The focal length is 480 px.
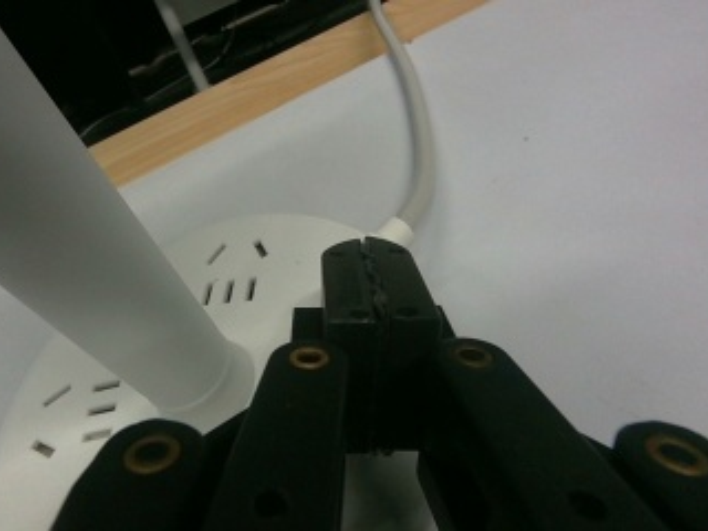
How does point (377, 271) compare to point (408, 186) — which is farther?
point (408, 186)

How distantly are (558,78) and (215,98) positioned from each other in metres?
0.195

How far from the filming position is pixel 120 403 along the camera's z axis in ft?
0.364

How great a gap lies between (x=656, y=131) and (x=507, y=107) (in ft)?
0.173

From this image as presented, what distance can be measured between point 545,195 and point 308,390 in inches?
5.14

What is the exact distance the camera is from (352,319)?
78 mm

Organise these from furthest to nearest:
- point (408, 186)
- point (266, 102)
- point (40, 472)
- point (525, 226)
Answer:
1. point (266, 102)
2. point (408, 186)
3. point (525, 226)
4. point (40, 472)

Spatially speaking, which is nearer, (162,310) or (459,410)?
(459,410)

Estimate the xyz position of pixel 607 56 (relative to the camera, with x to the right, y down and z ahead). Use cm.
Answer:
(10.5, -8.7, 20.7)

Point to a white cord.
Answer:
(417, 133)

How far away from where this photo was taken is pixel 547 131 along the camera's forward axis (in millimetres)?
187

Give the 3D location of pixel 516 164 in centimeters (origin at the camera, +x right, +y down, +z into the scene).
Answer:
(5.8, -3.6, 17.9)

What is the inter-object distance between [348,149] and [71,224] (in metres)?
0.150

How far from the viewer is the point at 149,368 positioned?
0.090 m

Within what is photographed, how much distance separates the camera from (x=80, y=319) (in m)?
0.075

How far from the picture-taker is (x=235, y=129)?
233mm

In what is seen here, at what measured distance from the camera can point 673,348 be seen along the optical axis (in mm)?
127

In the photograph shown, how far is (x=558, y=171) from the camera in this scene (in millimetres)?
173
